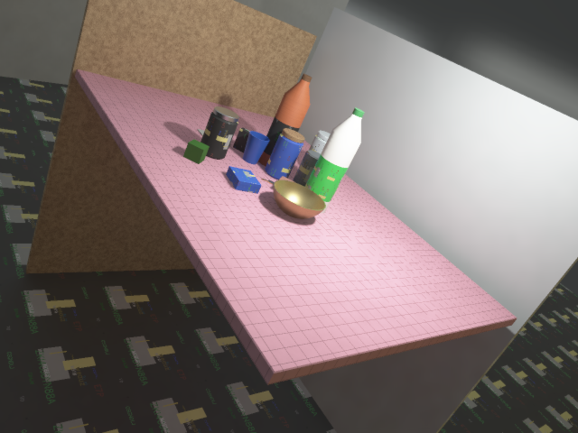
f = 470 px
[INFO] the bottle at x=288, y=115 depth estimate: 1.44 metres
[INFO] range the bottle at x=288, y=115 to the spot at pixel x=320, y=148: 0.19 metres
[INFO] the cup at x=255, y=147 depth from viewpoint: 1.45 metres
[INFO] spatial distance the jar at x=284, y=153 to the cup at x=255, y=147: 0.10 metres
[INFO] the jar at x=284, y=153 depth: 1.42 metres
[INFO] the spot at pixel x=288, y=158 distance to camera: 1.42 metres
